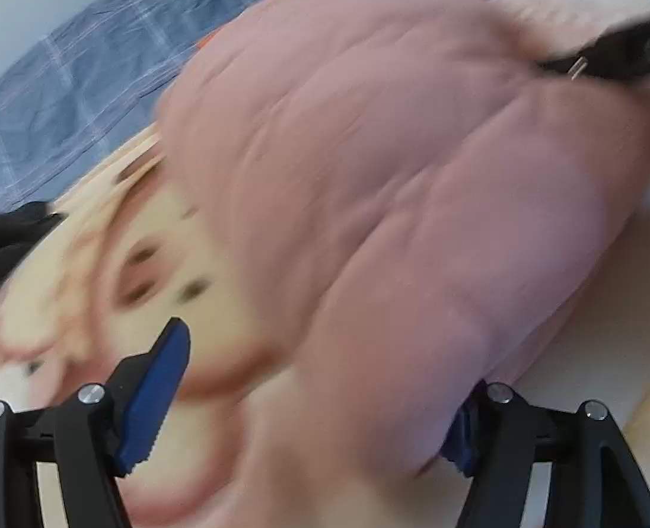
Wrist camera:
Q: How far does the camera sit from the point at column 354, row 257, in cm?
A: 9.1 centimetres.
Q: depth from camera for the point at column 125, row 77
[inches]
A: 32.8 inches.
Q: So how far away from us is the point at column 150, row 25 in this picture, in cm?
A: 83.0 centimetres.
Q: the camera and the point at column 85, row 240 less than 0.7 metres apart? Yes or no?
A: Yes.
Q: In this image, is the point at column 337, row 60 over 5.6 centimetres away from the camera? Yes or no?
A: Yes.
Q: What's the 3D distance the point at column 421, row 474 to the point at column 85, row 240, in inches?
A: 14.0 inches.
